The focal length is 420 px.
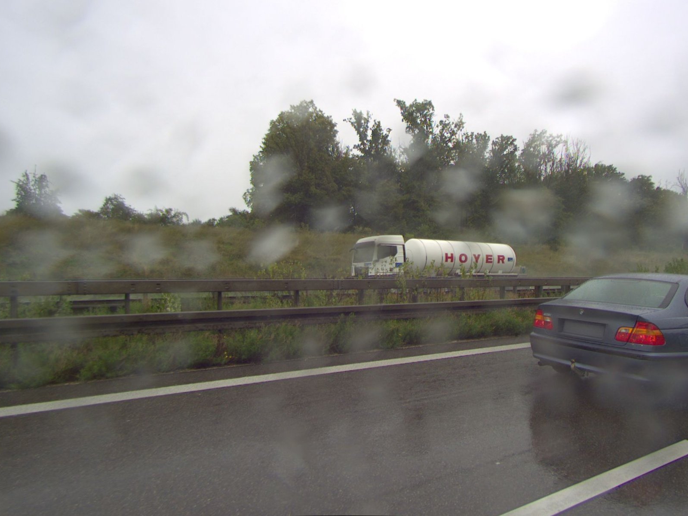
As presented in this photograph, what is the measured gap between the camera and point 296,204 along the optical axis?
51034mm

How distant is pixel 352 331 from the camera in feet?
24.1

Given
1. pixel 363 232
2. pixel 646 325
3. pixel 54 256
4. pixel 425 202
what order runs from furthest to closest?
pixel 425 202 → pixel 363 232 → pixel 54 256 → pixel 646 325

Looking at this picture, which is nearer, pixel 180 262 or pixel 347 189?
pixel 180 262

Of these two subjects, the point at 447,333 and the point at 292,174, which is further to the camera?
the point at 292,174

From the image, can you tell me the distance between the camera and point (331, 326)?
7.28 metres

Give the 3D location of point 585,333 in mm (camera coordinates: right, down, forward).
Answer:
(2631, 785, 4578)

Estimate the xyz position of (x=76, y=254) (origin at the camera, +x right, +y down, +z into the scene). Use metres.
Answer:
(-17.59, -0.24, 28.04)

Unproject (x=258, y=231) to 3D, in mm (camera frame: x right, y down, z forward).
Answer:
(-7850, -2316, 39102)

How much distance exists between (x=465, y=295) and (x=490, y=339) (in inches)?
53.6

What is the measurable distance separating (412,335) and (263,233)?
31981mm

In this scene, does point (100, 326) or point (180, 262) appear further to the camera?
point (180, 262)

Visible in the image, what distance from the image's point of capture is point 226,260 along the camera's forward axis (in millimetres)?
32149

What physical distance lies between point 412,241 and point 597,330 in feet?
65.9

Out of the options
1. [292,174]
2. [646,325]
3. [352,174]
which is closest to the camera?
[646,325]

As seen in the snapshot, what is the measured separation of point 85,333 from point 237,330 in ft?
7.17

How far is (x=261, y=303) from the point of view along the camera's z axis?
7.55 meters

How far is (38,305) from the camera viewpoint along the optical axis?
6640 mm

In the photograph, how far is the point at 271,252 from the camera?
34.8 meters

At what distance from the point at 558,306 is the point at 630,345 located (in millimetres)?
801

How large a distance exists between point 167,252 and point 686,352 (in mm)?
31299

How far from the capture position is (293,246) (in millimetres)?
37074

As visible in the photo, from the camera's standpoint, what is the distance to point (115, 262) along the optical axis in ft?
90.6
